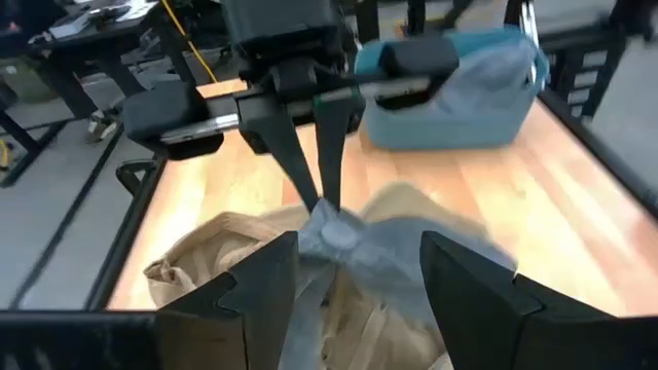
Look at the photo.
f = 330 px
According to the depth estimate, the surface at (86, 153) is 2.5 meters from the camera.
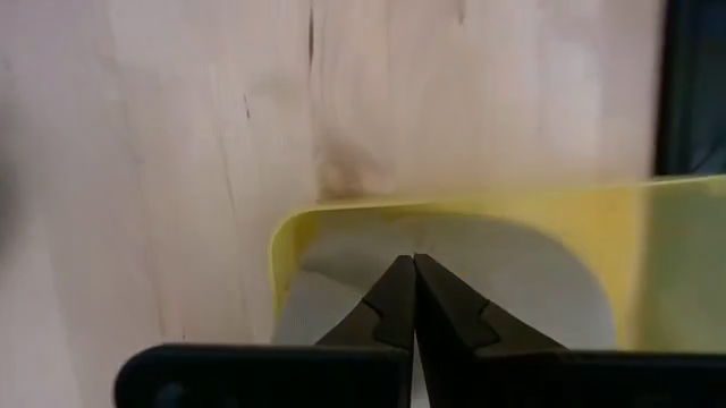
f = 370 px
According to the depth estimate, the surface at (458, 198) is 0.2 meters from the camera.
